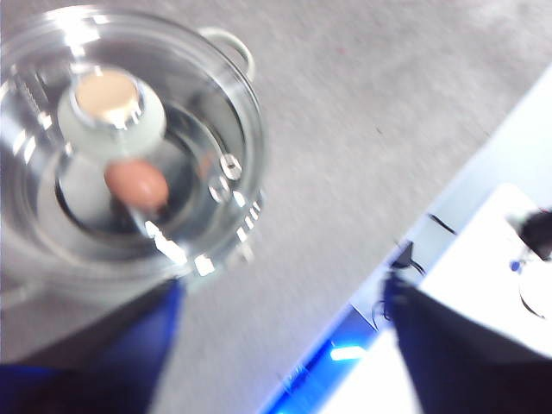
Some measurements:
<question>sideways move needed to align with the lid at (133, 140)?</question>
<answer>left 0.106 metres</answer>
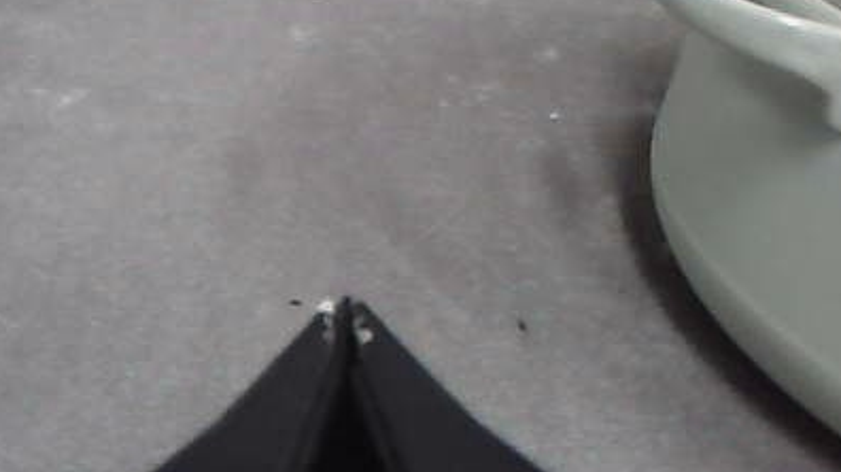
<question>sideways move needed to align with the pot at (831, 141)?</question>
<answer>right 0.118 metres</answer>
